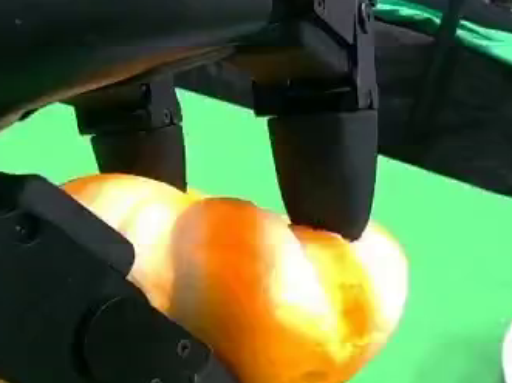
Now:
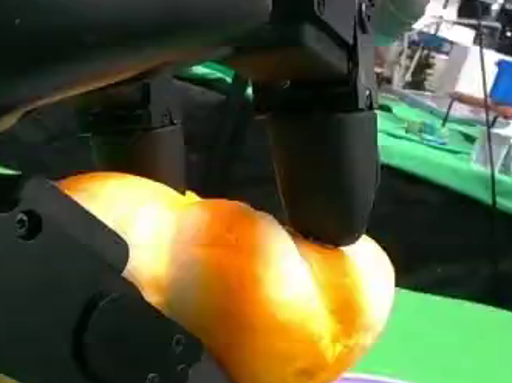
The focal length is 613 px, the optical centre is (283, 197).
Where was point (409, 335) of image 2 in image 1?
out of view
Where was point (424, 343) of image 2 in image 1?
out of view
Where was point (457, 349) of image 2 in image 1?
out of view
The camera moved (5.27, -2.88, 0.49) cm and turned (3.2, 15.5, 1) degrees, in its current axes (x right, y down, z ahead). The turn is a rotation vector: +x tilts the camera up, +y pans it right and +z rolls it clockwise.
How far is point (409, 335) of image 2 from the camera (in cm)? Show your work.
Same point in image 1: out of view, so can't triangulate
Estimated depth: about 48.1 cm
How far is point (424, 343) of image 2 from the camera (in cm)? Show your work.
Same point in image 1: out of view, so can't triangulate
Estimated depth: about 47.3 cm
